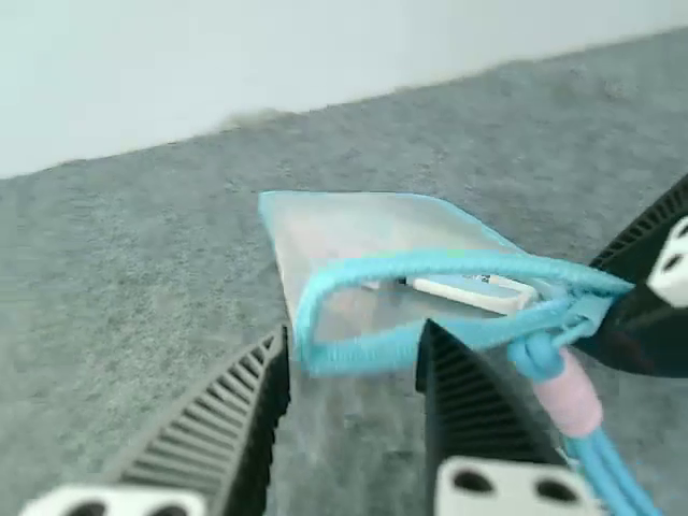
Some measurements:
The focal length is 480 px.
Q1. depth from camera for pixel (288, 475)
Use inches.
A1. Approx. 7.3 in.

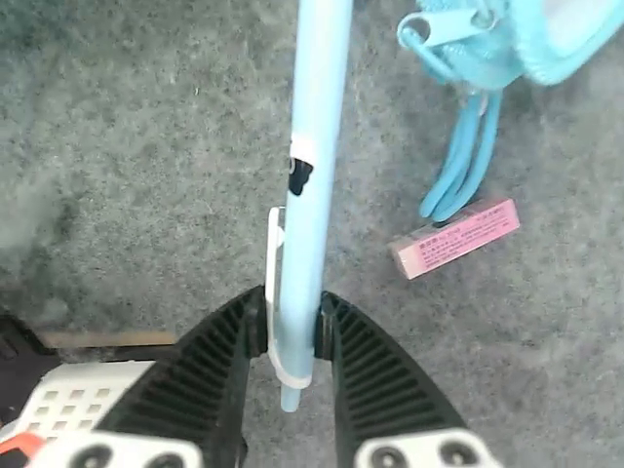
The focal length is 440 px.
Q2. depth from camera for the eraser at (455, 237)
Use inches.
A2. Approx. 8.0 in.

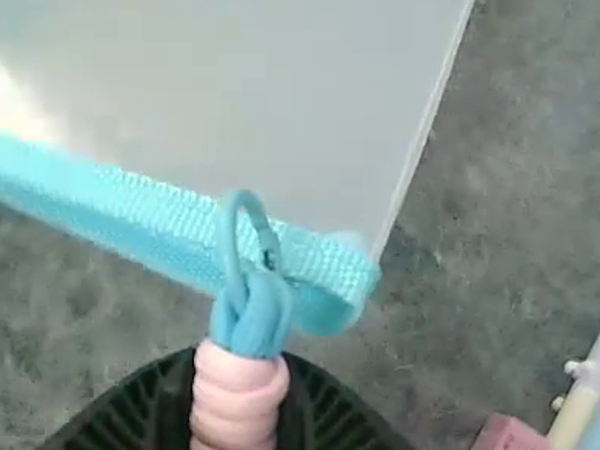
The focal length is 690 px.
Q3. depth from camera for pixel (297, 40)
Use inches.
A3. Approx. 9.1 in.

